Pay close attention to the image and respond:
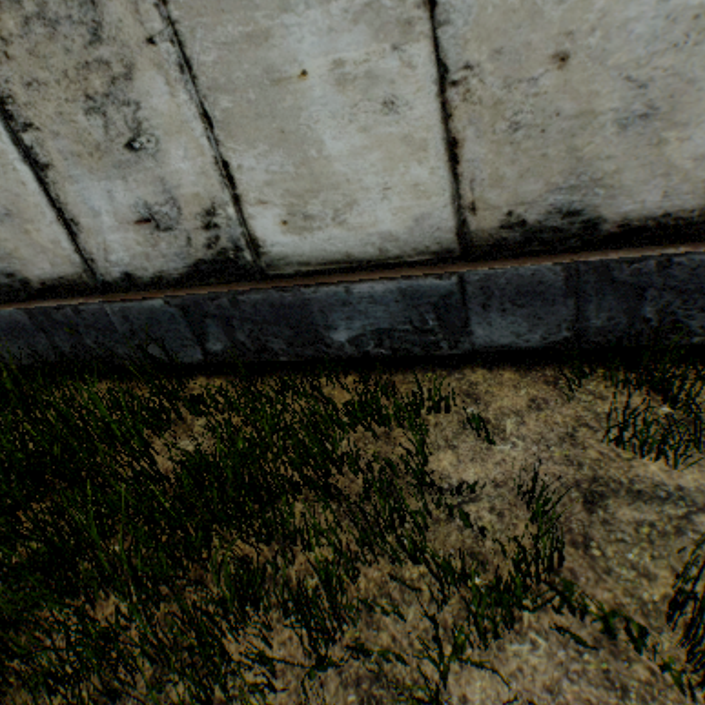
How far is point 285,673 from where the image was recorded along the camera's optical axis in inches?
112

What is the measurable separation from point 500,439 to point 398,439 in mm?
570

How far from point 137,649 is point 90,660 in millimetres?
223

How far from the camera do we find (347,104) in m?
2.76

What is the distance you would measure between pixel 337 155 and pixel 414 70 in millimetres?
584

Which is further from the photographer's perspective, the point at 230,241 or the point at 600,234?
the point at 230,241

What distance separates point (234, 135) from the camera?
294 centimetres

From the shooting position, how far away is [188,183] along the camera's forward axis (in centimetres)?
319

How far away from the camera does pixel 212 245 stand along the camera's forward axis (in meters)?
3.49

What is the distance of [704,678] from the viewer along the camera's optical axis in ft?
8.28

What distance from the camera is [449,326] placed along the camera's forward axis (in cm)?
366

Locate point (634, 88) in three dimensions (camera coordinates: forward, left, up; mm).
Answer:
(2577, -1231, 1176)

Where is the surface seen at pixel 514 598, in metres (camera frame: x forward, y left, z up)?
(2.91, -0.70, -1.06)

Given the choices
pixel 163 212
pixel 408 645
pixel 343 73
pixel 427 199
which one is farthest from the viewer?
pixel 163 212

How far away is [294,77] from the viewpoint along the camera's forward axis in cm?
268

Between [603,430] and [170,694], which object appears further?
[603,430]

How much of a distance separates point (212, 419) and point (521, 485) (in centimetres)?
200

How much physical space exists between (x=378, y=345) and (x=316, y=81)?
1.75m

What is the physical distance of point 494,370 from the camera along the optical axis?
12.7ft

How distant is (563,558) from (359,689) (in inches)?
42.6

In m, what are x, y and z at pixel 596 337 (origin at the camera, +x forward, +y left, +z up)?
(3.57, -1.38, 0.12)

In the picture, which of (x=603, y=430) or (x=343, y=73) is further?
(x=603, y=430)

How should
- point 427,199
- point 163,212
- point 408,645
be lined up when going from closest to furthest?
1. point 408,645
2. point 427,199
3. point 163,212
